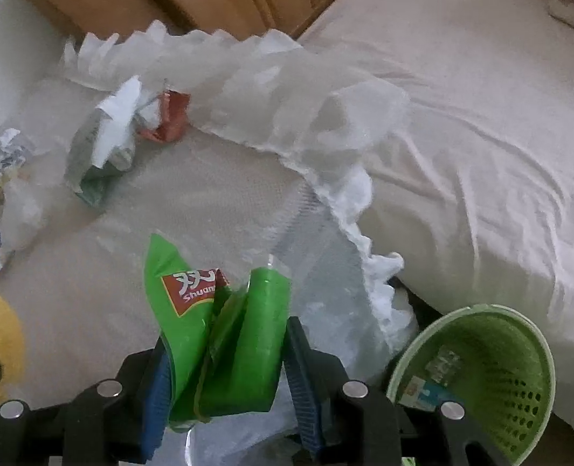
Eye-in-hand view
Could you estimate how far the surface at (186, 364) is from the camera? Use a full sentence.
The camera is separated from the surface at (186, 364) by 9.6 centimetres.
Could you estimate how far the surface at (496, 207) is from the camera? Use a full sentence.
The camera is separated from the surface at (496, 207) by 46.1 centimetres.
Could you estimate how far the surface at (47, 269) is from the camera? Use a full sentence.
The camera is separated from the surface at (47, 269) by 23.8 centimetres.
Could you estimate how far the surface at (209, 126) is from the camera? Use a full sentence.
The camera is separated from the surface at (209, 126) by 23.1 centimetres.
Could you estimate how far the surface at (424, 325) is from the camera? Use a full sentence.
The camera is separated from the surface at (424, 325) by 55.7 centimetres.
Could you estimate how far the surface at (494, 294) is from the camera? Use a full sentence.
The camera is separated from the surface at (494, 294) by 43.5 centimetres.
